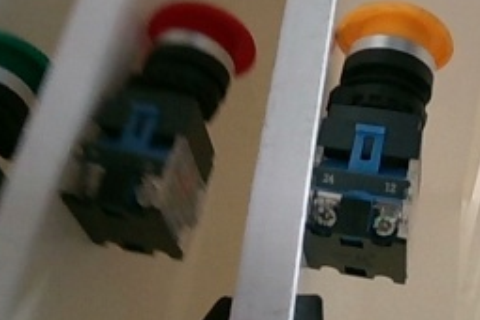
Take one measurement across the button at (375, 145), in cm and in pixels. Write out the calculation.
Physical size ≈ 7.2 cm
Edges: (352, 276), (401, 3)
Apparent size = sqrt((401 - 352)^2 + (276 - 3)^2) = 277 px
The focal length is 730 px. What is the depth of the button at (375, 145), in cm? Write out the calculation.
Depth = focal length * physical size / apparent size = 730 * 7.2 / 277 = 19.0 cm
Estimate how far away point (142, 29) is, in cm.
22.9
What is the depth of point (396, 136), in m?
0.173
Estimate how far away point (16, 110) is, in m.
0.232
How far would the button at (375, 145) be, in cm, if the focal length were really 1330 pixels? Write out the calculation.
Depth = focal length * physical size / apparent size = 1330 * 7.2 / 277 = 34.6 cm
